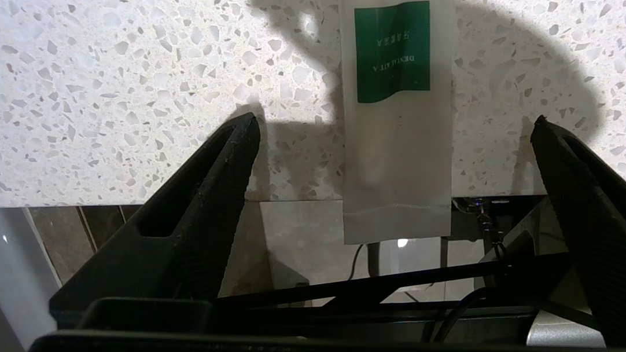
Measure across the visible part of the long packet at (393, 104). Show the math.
True size ~ 3.8 cm
Edge pixels: (343, 104), (452, 104)
Size in pixels = 452 - 343 = 109 px
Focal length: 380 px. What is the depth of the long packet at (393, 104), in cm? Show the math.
Distance = focal length * true size / size in pixels = 380 * 3.8 / 109 = 13.2 cm
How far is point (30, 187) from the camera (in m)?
0.149
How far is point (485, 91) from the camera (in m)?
0.130
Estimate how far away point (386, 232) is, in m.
0.149
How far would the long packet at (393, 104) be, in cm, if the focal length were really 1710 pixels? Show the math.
Distance = focal length * true size / size in pixels = 1710 * 3.8 / 109 = 59.6 cm
